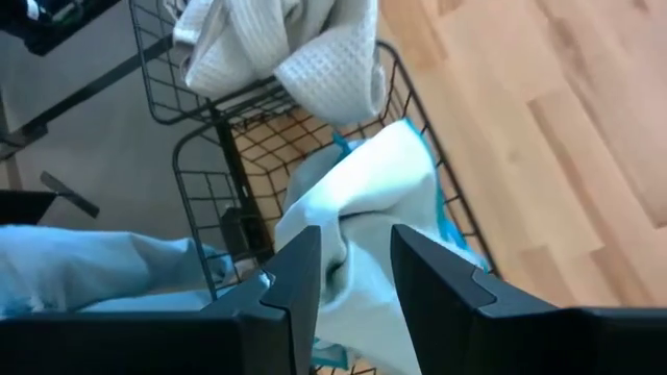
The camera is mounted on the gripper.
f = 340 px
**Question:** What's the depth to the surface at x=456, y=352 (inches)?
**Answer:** ~2.6 in

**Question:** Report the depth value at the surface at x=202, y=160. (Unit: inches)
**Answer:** ~57.8 in

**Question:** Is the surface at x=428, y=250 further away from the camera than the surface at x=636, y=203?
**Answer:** no

